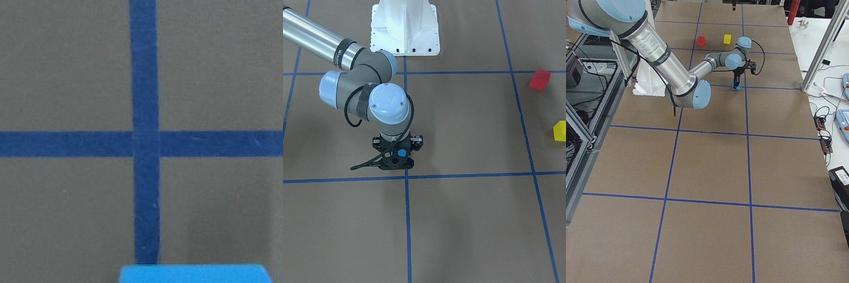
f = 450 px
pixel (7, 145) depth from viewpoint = 177 millimeters
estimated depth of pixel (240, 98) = 169 millimeters
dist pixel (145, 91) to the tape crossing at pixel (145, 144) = 20 millimeters
